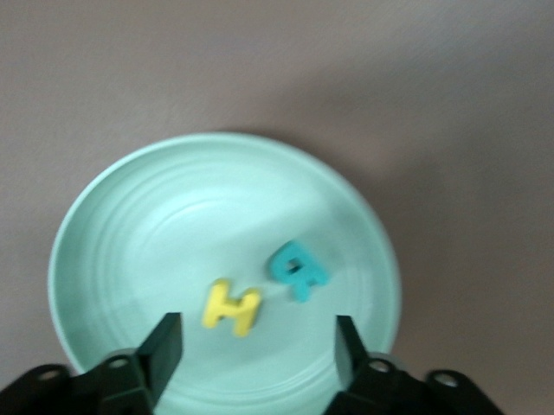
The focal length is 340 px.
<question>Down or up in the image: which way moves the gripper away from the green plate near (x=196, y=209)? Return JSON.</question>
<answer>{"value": "down"}</answer>
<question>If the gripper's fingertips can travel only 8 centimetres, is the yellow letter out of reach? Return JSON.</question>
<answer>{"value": false}</answer>
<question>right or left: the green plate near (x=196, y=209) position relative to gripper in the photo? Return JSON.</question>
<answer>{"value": "left"}</answer>
